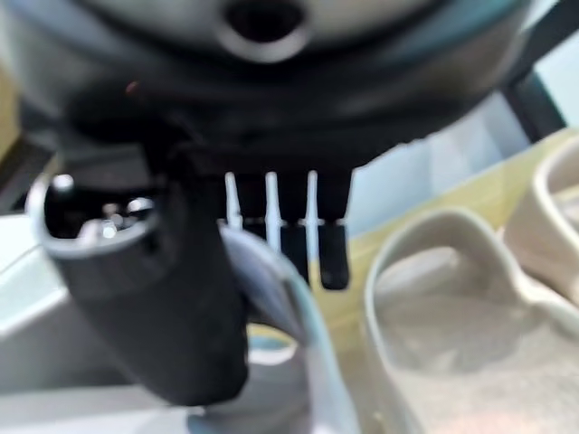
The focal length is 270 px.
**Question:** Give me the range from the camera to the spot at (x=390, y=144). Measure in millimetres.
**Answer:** Roughly 66 millimetres.

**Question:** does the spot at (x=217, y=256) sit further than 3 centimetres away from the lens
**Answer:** Yes.

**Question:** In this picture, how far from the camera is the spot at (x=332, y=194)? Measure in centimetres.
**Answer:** Roughly 12.7 centimetres.

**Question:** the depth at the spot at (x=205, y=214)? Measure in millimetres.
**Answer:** Roughly 71 millimetres.

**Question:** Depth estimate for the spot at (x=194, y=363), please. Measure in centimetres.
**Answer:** Roughly 7.9 centimetres.

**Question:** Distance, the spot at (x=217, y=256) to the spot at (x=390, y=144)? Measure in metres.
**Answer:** Roughly 0.053 metres.

